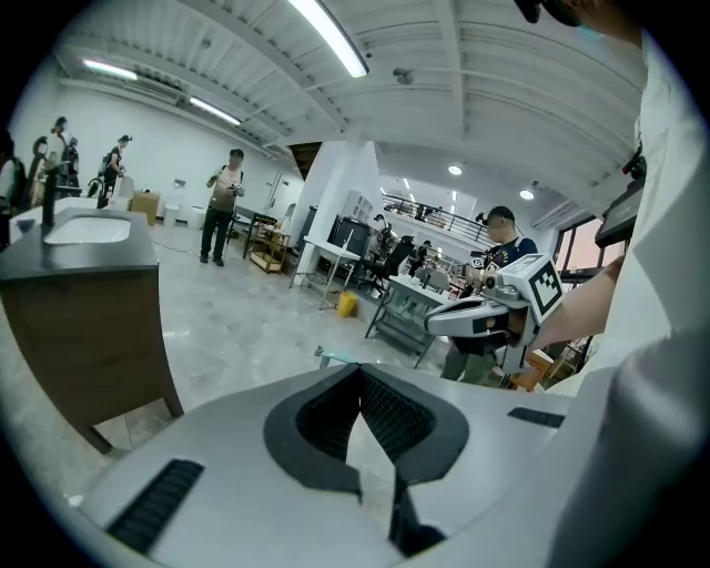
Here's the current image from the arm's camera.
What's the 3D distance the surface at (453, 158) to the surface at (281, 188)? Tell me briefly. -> It comes to 5.61 meters.
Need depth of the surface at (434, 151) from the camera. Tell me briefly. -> Maybe 4.48 meters.
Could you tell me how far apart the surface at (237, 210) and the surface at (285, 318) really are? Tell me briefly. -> Around 2.64 meters.
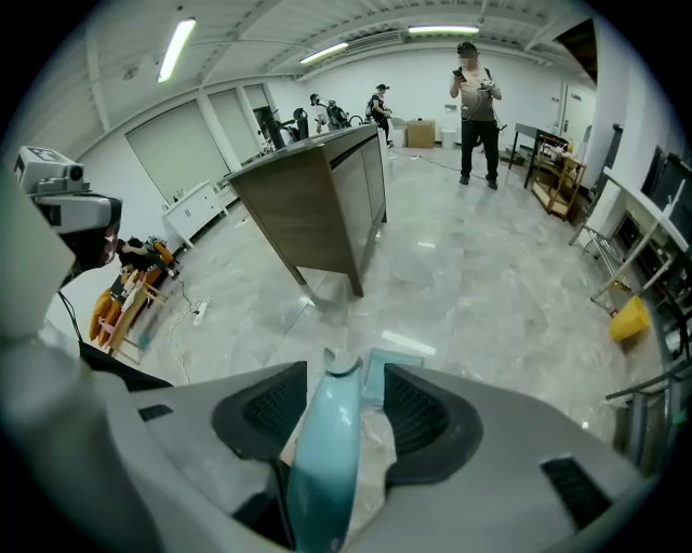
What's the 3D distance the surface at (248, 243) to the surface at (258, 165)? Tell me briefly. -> It comes to 1.44 meters.
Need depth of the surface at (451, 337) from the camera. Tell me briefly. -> Maybe 0.67 meters.
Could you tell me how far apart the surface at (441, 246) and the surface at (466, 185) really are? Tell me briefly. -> Around 1.26 meters.
